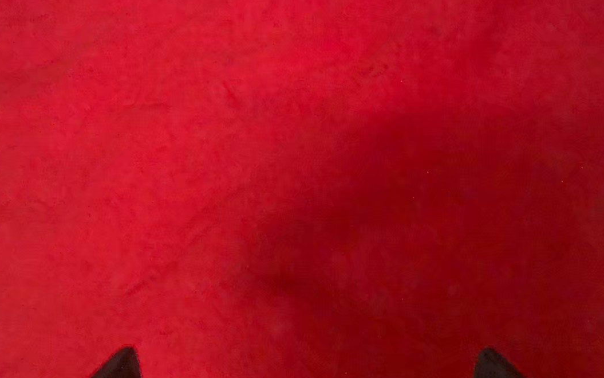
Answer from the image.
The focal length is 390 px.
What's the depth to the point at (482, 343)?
approx. 112 mm
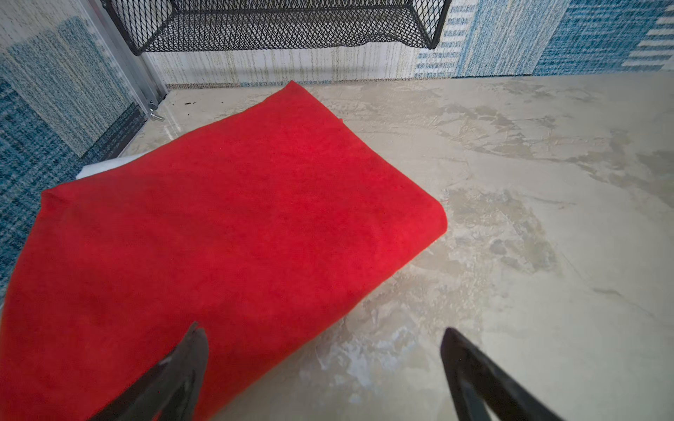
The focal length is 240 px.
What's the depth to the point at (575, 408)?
approx. 132 mm
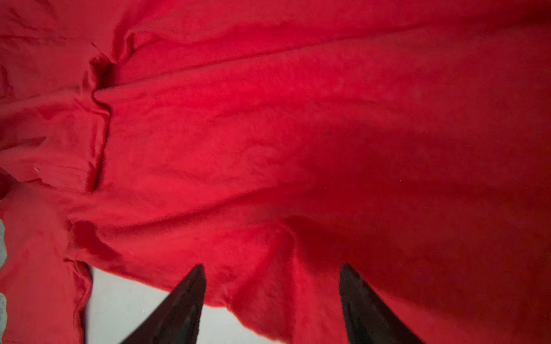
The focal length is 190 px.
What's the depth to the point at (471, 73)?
approx. 106 mm
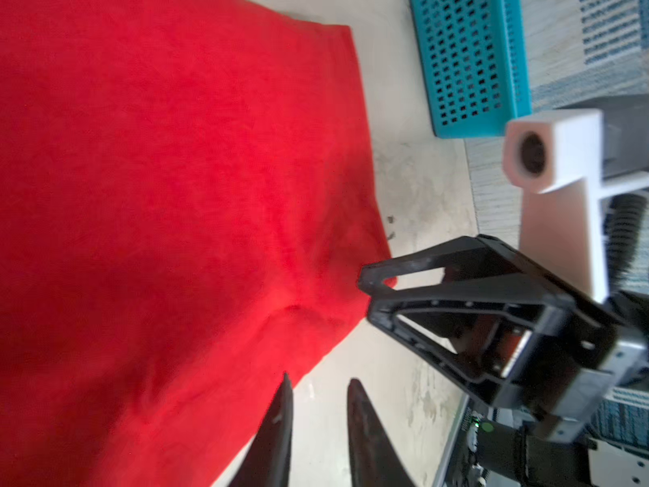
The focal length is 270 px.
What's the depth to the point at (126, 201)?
approx. 100 mm
